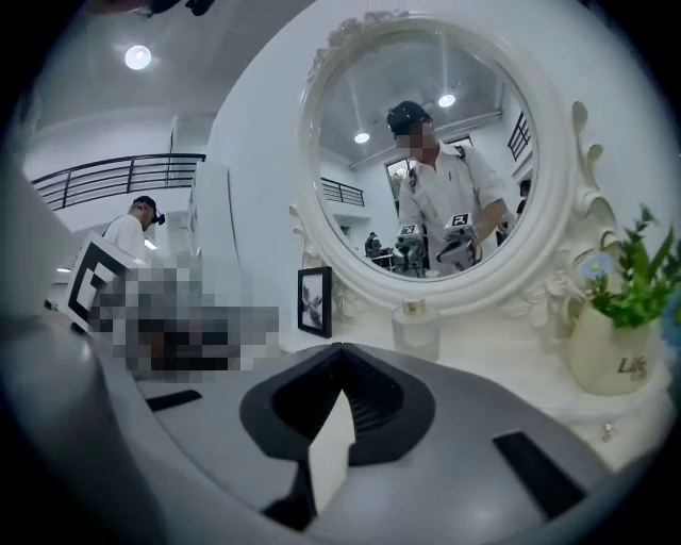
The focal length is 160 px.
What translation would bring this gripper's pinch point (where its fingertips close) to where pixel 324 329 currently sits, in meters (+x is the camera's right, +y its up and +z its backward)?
(-0.031, -0.082, -0.238)

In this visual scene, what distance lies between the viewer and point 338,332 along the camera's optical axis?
35.7 centimetres

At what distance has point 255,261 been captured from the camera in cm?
84.5

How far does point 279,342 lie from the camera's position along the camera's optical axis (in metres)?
0.358

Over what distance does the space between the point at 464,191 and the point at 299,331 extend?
471 mm

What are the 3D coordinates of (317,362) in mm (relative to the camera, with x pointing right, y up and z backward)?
(-13, -51, -80)

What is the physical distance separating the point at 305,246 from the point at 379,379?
1.318 feet

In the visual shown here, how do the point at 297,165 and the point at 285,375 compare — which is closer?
the point at 285,375

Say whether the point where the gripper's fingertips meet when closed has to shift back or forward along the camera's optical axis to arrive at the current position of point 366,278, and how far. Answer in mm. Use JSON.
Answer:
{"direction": "forward", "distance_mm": 202}

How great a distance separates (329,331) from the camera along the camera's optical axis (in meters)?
0.340

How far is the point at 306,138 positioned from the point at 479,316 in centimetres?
55.5

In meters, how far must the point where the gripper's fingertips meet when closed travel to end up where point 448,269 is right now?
0.246

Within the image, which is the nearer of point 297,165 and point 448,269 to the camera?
point 448,269

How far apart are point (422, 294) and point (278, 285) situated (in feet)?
2.036

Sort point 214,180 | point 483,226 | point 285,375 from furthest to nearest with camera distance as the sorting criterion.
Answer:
point 214,180, point 483,226, point 285,375

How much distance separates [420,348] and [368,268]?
0.184 m

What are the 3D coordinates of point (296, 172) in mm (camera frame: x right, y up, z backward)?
(-121, 262, -393)

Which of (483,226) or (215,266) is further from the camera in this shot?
(215,266)

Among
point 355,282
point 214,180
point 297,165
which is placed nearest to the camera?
point 355,282

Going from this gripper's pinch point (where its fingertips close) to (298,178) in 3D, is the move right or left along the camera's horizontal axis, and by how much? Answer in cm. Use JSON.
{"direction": "left", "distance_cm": 10.7}

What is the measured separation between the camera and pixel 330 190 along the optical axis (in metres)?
0.391

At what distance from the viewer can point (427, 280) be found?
0.873 feet

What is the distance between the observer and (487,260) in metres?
0.191

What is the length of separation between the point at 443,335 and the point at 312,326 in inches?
11.03

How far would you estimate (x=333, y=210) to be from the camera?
39.4cm

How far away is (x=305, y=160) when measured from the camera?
0.380m

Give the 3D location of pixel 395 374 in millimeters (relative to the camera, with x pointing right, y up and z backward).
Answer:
(25, -49, -65)
